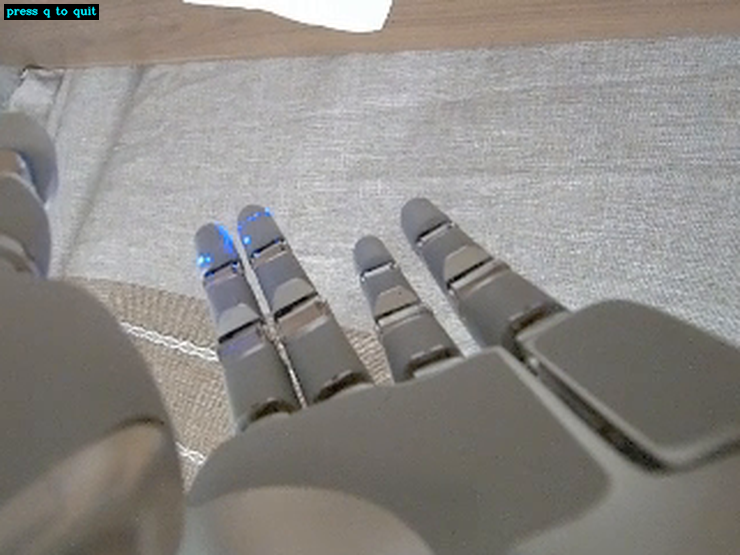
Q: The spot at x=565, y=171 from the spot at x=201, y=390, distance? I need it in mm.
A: 405mm
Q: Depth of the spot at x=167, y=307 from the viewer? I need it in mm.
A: 578mm
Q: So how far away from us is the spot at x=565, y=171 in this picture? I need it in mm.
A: 386mm
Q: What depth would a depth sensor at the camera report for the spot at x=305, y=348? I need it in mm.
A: 113mm
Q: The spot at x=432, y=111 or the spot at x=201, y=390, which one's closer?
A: The spot at x=432, y=111
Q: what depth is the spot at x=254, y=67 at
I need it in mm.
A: 525mm
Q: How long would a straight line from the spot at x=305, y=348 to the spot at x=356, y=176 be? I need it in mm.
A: 367mm
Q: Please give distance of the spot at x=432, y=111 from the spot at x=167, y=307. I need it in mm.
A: 361mm
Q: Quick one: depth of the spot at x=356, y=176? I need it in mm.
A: 467mm
